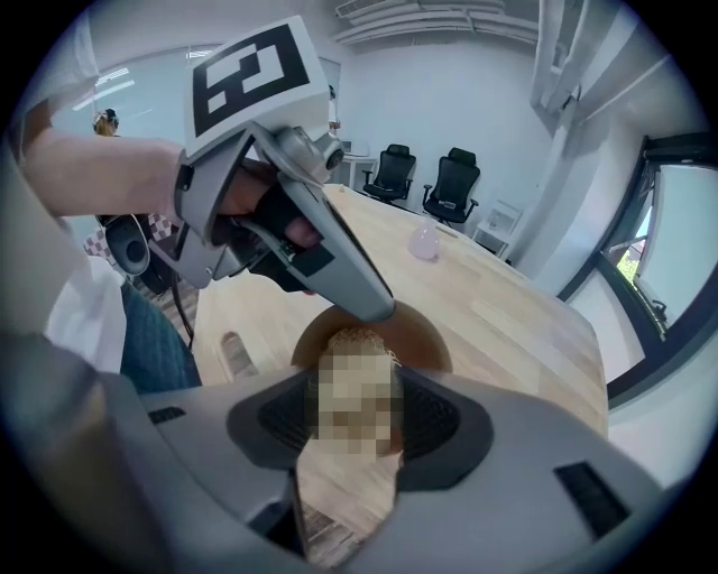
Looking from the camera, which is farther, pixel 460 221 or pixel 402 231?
pixel 460 221

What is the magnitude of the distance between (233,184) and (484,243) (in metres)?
2.476

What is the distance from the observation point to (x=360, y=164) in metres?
2.275

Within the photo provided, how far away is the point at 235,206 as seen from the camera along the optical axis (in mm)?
73

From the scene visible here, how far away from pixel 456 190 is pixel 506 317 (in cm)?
209.0

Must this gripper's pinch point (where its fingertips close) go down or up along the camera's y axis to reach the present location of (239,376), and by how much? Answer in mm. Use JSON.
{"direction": "down", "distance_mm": 70}

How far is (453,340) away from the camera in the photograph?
0.248m

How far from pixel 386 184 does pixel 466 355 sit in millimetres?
2437

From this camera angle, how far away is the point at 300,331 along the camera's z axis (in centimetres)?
23.8

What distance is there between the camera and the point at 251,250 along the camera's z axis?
0.109 metres

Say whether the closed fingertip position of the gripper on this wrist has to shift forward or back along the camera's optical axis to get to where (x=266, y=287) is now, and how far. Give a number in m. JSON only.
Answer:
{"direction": "forward", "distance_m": 0.186}

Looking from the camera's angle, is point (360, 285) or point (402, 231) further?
point (402, 231)

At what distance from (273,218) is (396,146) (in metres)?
2.726

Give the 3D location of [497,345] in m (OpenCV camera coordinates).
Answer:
(0.248, 0.113, 0.243)

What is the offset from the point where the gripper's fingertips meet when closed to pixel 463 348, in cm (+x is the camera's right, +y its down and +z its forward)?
(17.7, 5.3, 13.2)

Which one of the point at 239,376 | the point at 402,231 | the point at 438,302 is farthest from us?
the point at 402,231

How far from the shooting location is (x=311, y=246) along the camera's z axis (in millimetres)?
82

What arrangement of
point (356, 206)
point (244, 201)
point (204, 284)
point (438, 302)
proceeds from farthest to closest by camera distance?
1. point (356, 206)
2. point (438, 302)
3. point (204, 284)
4. point (244, 201)

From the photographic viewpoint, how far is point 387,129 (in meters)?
1.954

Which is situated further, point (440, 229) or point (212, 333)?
point (440, 229)

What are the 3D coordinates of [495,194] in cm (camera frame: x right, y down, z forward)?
(164.4, -107.2, 157.2)

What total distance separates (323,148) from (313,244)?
68mm

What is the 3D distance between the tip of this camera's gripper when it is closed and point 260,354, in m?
0.169

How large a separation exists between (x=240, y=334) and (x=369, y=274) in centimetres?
24.0

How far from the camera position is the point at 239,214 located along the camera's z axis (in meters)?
0.080

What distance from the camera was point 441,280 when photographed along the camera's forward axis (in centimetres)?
35.6

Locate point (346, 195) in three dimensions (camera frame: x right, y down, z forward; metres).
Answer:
(-0.061, -0.406, 0.731)
